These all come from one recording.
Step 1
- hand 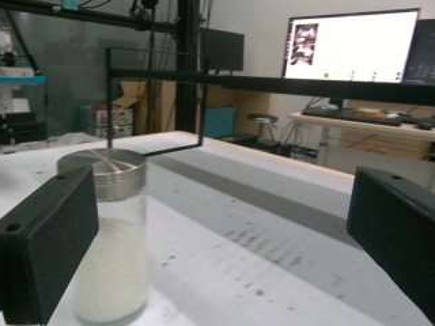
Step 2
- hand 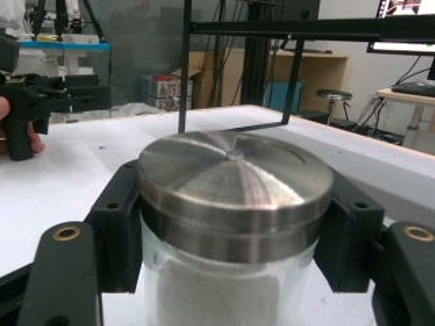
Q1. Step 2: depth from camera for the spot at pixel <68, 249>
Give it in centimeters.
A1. Its depth is about 6 centimetres.

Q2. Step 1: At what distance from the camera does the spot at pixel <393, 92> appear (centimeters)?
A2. Roughly 17 centimetres from the viewpoint.

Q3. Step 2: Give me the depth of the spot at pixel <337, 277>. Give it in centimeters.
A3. It's 9 centimetres away.

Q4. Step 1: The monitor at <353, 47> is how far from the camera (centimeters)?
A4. About 157 centimetres.

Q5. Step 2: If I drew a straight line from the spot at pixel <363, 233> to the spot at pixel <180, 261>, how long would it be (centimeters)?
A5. I'd say 5 centimetres.

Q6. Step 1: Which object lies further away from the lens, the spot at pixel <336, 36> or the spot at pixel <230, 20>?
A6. The spot at pixel <230, 20> sits farther back.

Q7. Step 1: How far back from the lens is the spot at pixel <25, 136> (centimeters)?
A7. 45 centimetres, roughly.

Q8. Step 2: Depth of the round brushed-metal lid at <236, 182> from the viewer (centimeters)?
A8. Roughly 8 centimetres from the viewpoint.

